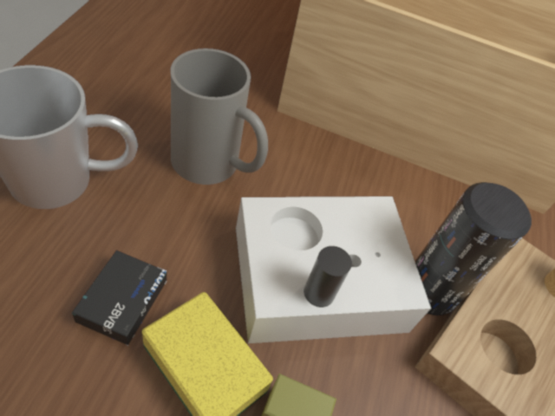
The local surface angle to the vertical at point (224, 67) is 0 deg.
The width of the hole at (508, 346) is 0.048 m.
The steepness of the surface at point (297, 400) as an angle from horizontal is 0 deg.
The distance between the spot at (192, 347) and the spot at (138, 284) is 0.075 m.
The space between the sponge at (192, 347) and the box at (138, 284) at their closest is 0.011 m.
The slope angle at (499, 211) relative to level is 0 deg.
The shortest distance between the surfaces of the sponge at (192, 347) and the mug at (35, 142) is 0.147 m.
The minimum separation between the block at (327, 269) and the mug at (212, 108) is 0.038 m.
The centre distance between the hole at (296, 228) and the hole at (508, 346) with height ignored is 0.201 m.
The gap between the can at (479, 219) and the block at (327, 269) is 0.006 m.
